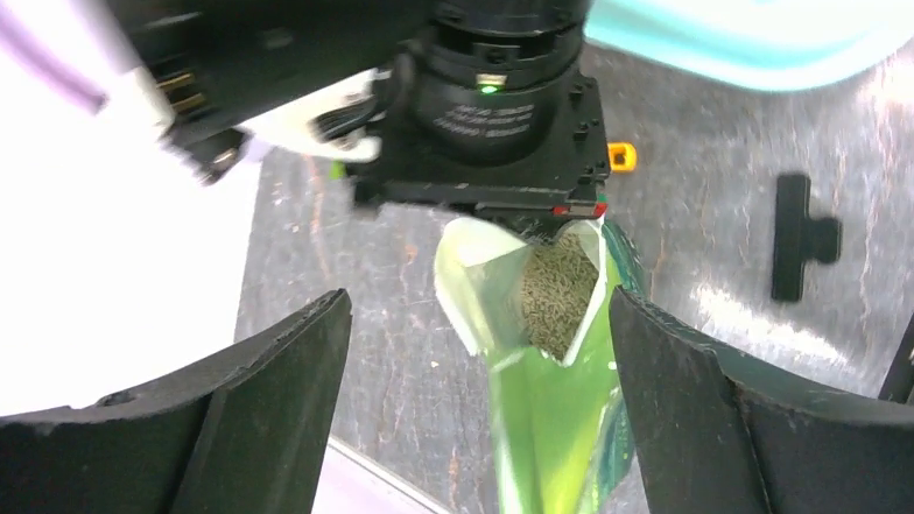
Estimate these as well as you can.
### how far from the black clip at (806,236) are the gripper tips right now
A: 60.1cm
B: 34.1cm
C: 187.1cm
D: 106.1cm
B

